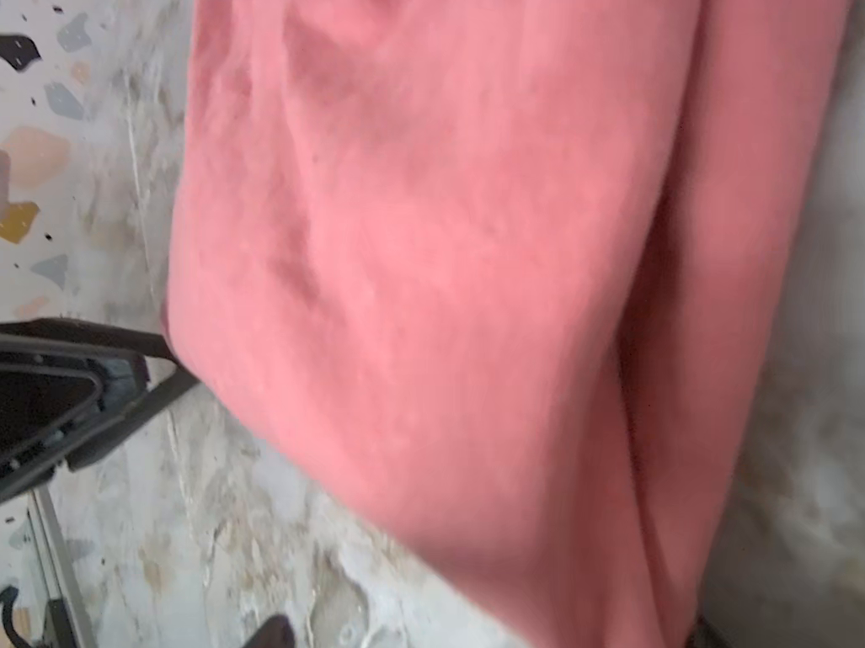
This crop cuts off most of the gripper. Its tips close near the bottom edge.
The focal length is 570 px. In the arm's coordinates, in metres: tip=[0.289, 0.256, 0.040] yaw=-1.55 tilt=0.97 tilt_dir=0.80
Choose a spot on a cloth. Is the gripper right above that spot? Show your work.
Cloth: at (520, 28)
Going straight down, the gripper lands at: (575, 604)
Error right in the picture ≈ 0.020 m (measured parallel to the ground, though from here the point appears left of the landing spot)
Error up in the picture ≈ 0.090 m
Picture right, in the arm's axes = (cos(yaw), sin(yaw)) = (cos(-1.55), sin(-1.55)) = (0.021, -1.000)
Picture up, in the arm's axes = (-sin(yaw), cos(yaw)) = (1.000, 0.021)
Move = error right × picture right + error up × picture up = 0.020 × (0.021, -1.000) + 0.090 × (1.000, 0.021) = (0.090, -0.018) m
Target = tip + move = (0.289, 0.256) + (0.090, -0.018) = (0.379, 0.238) m
Length of the move = √(0.090² + (-0.018)²) = 0.092 m
Lined up (within 0.02 m)? 0.092 ≥ 0.02, so no
